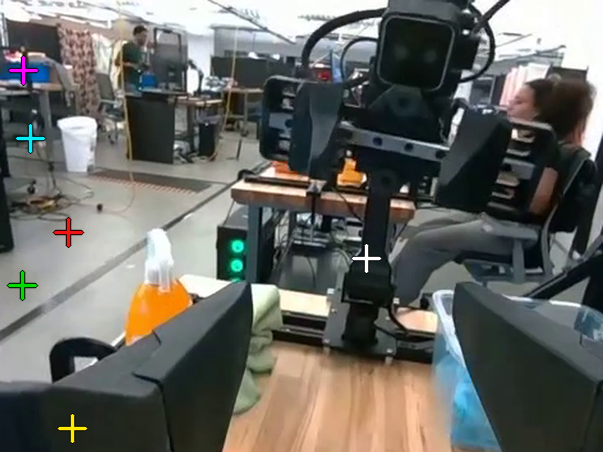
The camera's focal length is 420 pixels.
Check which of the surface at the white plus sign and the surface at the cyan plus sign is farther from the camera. the surface at the cyan plus sign
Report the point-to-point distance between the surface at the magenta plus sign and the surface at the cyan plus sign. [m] around 0.87 m
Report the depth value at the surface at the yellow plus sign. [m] around 0.04 m
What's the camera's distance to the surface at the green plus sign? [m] around 2.60 m
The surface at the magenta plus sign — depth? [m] around 4.21 m
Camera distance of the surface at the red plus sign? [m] around 3.44 m
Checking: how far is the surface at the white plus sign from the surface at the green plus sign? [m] around 2.67 m
